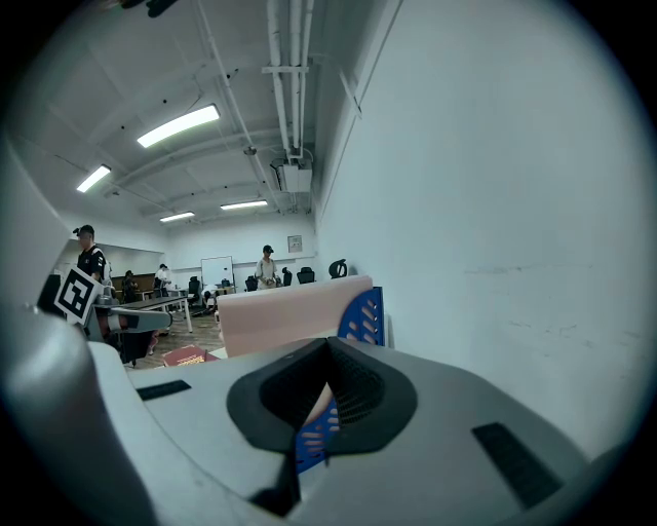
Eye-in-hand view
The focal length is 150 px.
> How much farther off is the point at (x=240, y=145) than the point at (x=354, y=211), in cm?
My estimate is 113cm.
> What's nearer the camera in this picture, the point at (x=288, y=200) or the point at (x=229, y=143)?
Closer: the point at (x=229, y=143)
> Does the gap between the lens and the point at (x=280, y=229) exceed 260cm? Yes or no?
yes
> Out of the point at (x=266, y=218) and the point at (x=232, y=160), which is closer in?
The point at (x=232, y=160) is the nearer one.
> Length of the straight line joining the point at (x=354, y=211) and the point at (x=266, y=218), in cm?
Roughly 471cm in a straight line.
